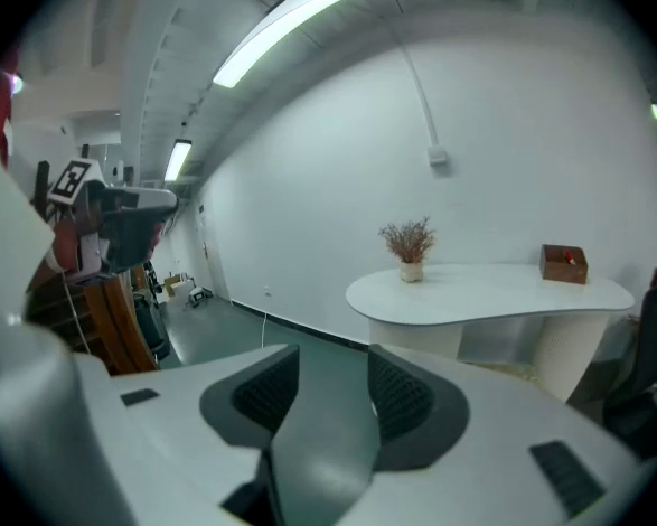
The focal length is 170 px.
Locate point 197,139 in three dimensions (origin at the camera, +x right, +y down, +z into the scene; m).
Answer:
(-1.865, -1.760, 1.709)

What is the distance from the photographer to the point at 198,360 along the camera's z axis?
1.274 m

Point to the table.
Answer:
[493, 292]

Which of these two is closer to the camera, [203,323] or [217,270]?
[203,323]

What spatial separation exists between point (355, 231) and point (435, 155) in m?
0.656

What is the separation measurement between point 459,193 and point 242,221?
81.99 inches

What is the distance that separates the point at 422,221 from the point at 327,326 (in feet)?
3.728

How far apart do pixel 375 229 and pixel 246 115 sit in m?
2.009

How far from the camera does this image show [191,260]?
3.824 metres

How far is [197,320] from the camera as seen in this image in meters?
2.118

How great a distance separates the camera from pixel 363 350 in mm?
1286

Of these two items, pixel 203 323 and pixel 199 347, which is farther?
pixel 203 323

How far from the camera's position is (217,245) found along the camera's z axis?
248.9cm

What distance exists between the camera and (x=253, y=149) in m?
1.510

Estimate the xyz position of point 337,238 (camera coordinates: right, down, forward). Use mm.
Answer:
(64, -173, 1195)

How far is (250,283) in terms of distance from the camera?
2082 mm

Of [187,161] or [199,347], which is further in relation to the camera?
[187,161]

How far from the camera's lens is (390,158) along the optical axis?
867 millimetres
